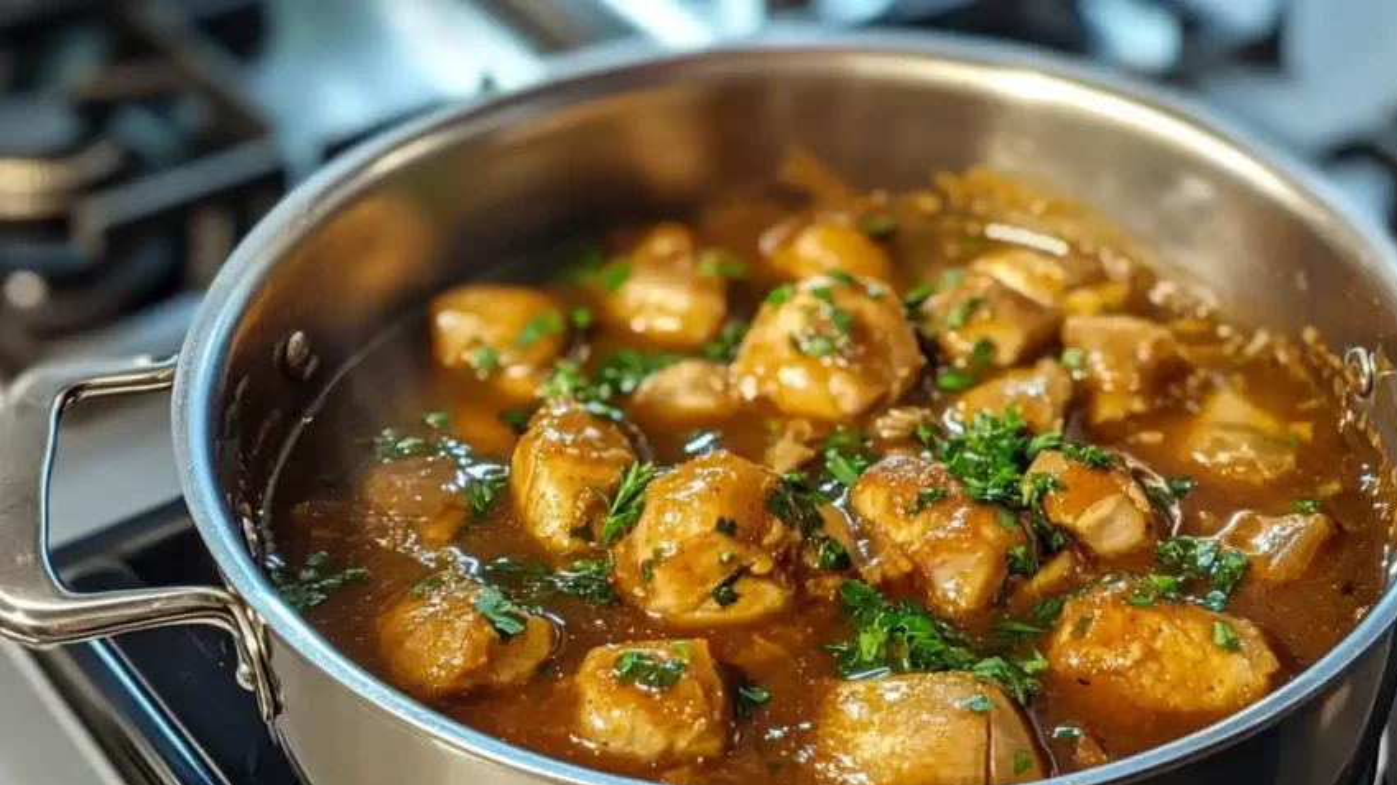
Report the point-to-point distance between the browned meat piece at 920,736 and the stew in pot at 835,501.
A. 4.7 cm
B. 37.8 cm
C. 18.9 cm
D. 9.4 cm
D
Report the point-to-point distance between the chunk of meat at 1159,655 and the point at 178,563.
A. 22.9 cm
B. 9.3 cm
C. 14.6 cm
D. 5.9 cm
A
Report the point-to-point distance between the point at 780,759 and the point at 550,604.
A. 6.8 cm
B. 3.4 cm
A
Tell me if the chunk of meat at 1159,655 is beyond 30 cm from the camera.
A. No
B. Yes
B
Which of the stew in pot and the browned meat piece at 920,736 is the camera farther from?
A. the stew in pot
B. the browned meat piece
A
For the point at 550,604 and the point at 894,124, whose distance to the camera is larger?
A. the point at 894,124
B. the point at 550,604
A
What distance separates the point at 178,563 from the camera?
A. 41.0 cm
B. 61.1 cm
B
